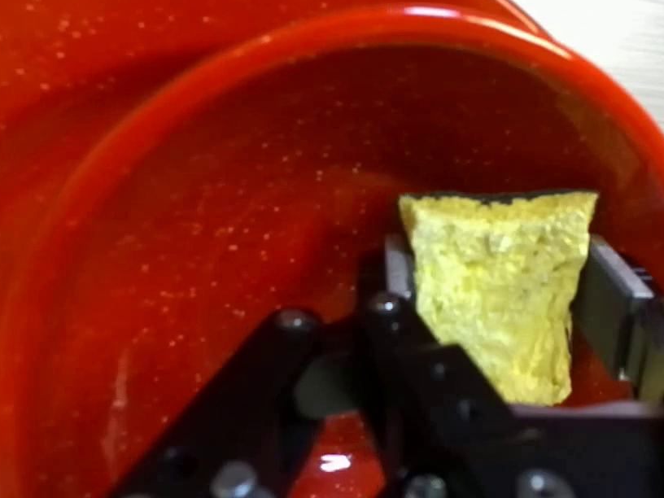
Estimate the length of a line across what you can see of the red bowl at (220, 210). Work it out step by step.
True size: about 15.7 cm
Edge pixels: (4, 312), (656, 127)
Apparent size = sqrt((656 - 4)^2 + (312 - 127)^2) = 678 px
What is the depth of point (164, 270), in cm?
15.6
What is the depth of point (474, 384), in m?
0.095
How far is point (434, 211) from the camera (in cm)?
14.7
